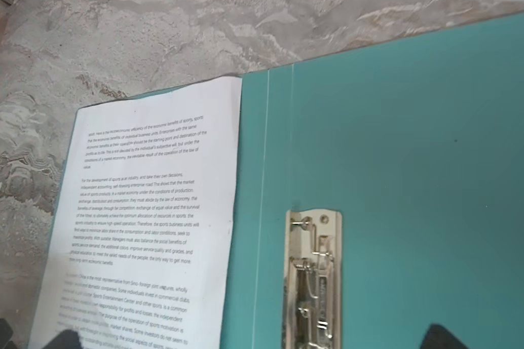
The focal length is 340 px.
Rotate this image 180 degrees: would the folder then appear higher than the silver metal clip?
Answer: no
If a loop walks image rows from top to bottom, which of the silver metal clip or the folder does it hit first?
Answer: the folder
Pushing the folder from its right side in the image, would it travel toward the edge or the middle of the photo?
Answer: the middle
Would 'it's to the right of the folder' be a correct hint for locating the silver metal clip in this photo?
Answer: no
